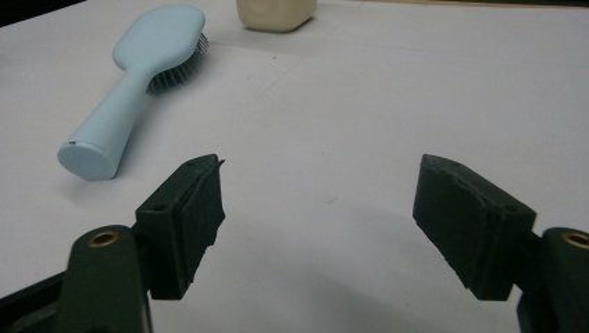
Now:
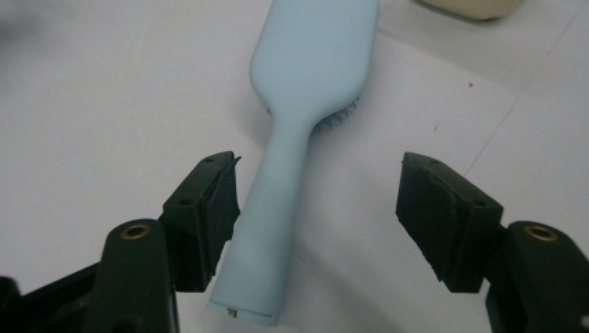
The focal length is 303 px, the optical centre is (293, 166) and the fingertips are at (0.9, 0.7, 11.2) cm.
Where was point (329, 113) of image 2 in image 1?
[168, 66]
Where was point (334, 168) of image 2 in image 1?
[176, 105]
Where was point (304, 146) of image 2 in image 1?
[144, 84]
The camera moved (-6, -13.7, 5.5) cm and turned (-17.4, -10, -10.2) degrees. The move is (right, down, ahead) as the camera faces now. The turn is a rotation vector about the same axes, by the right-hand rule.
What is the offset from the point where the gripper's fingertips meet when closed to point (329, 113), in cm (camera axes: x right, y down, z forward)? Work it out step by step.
Match in image 1: (168, 66)
Lens distortion: small
Without the rotation = (168, 66) rotated by (17.4, 10, 10.2) degrees = (241, -62)
Parallax in y = -62 - 113 = -175 px
Pixels from centre = -62 - 166 = -228 px
Depth = (focal length * move down - pixels from centre * move ahead) / parallax = (303 * (-13.7) - (-228) * 5.5) / (-175) = (-4151.1 - (-1254)) / (-175) = -2897.1 / (-175) = 16.6 cm
Right of the camera = (x - centre x) * depth / focal length = (329 - 293) * 16.6 / 303 = 2.0 cm
Down from the camera = (y - centre y) * depth / focal length = (113 - 166) * 16.6 / 303 = -2.9 cm
Offset = (right, down, depth) - fingertips = (2.0, -2.9, 16.6) - (0.9, 0.7, 11.2) = (1.1, -3.6, 5.4) cm
Between the fingers? no
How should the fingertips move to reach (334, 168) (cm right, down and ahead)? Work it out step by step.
Match in image 1: (176, 105)
Lens distortion: small
Without the rotation = (176, 105) rotated by (17.4, 10, 10.2) degrees = (245, -12)
Parallax in y = -12 - 168 = -180 px
Pixels from centre = -12 - 166 = -178 px
Depth = (focal length * move down - pixels from centre * move ahead) / parallax = (303 * (-13.7) - (-178) * 5.5) / (-180) = (-4151.1 - (-979)) / (-180) = -3172.1 / (-180) = 17.6 cm
Right of the camera = (x - centre x) * depth / focal length = (334 - 293) * 17.6 / 303 = 2.4 cm
Down from the camera = (y - centre y) * depth / focal length = (168 - 166) * 17.6 / 303 = 0.1 cm
Offset = (right, down, depth) - fingertips = (2.4, 0.1, 17.6) - (0.9, 0.7, 11.2) = (1.5, -0.6, 6.4) cm
Between the fingers? no
